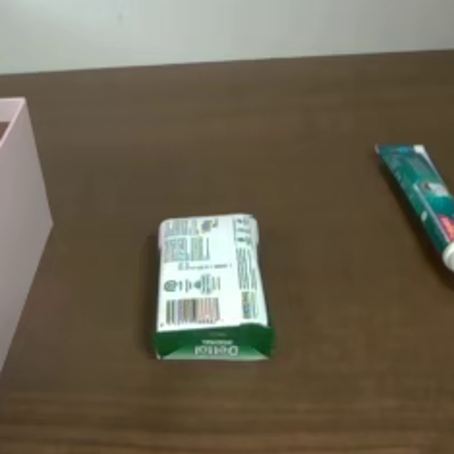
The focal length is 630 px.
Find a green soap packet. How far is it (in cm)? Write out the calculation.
Location: (211, 327)
Edge pixels: (159, 287), (261, 287)
Size in the image = 261 - 159 = 102 px
Real size ≈ 5.1 cm
Distance = focal length × real size / size in the image = 630 × 5.1 / 102 = 31.5 cm
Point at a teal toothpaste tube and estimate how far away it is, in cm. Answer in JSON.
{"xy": [404, 157], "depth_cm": 42.0}
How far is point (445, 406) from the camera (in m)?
0.275
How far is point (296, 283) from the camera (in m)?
0.348
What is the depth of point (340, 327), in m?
0.318
